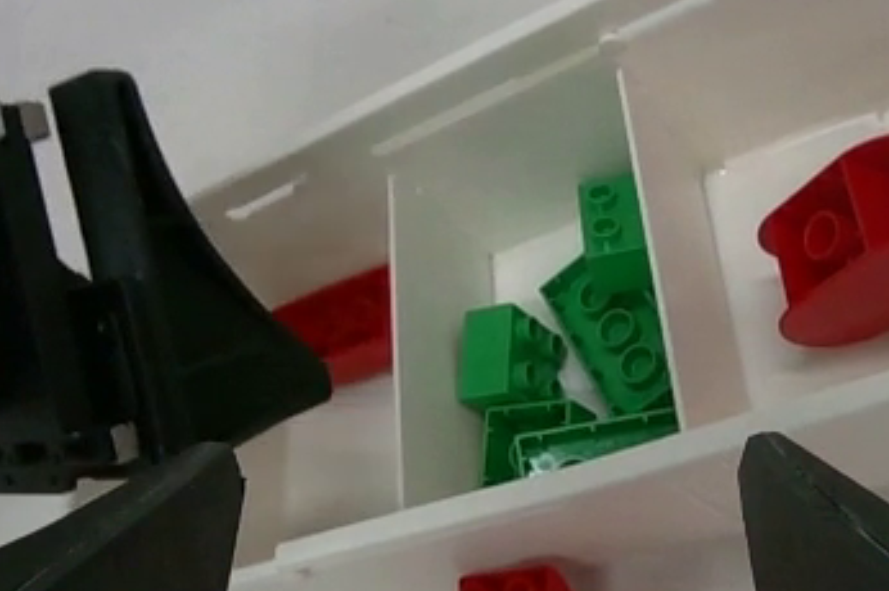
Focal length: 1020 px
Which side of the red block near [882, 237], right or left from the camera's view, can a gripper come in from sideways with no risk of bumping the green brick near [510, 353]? right
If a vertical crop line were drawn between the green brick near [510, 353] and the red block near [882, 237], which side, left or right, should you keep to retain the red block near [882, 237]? right
